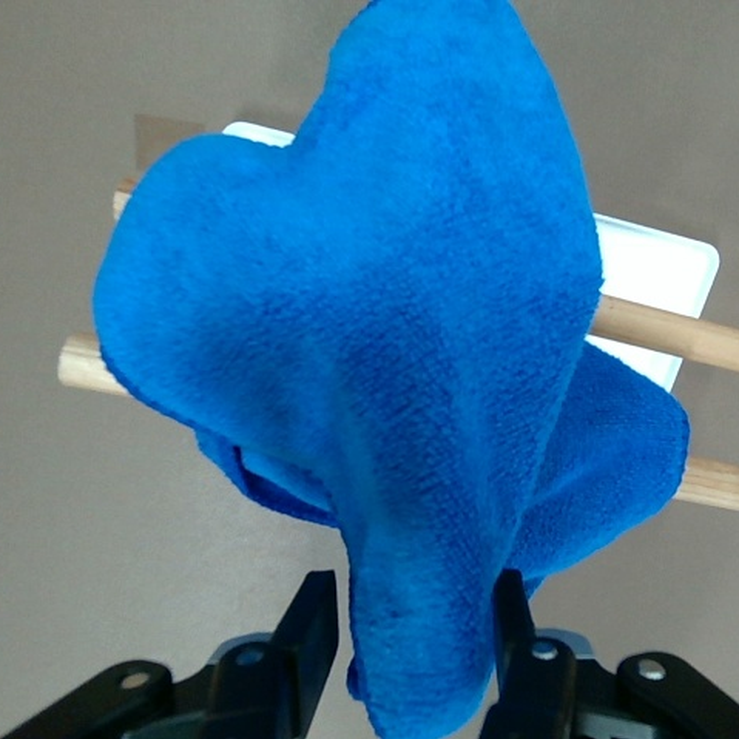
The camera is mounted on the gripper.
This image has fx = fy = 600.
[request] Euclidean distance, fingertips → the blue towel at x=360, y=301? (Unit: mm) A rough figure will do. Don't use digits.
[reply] Eighty-eight millimetres
